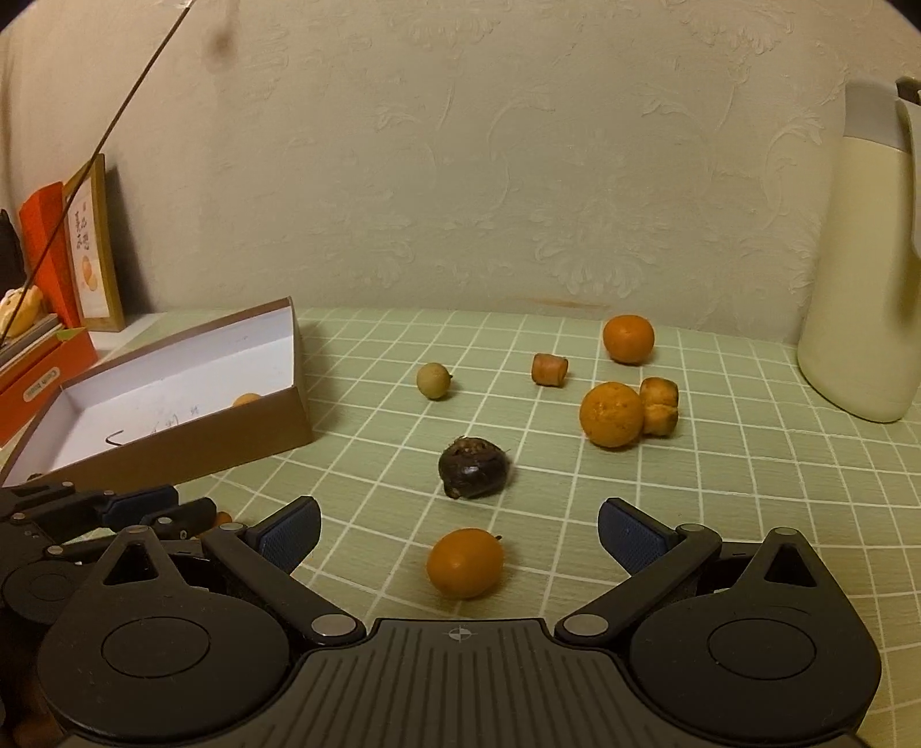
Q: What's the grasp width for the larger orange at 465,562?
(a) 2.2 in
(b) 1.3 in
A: b
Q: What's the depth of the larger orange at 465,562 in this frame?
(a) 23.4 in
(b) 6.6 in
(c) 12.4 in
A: b
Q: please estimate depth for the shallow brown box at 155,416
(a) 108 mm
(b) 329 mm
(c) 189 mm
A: b
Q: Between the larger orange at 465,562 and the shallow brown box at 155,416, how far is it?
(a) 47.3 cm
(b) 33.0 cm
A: b
